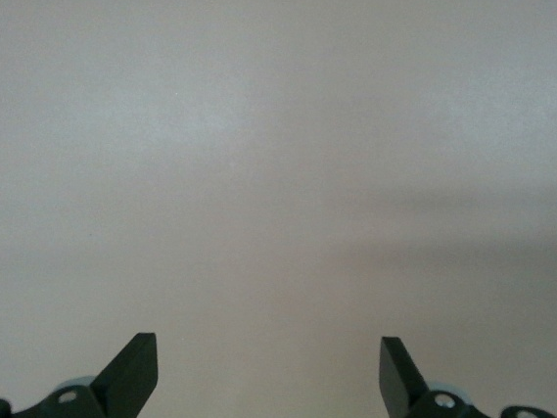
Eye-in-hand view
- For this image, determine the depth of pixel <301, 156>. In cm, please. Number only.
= 59.8
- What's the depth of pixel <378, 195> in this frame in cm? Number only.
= 59.8
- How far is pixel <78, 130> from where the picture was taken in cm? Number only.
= 61.6
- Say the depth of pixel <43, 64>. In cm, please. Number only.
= 60.5
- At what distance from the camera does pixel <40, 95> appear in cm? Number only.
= 61.2
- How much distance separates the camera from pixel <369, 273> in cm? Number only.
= 61.6
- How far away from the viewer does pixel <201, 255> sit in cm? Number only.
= 63.1
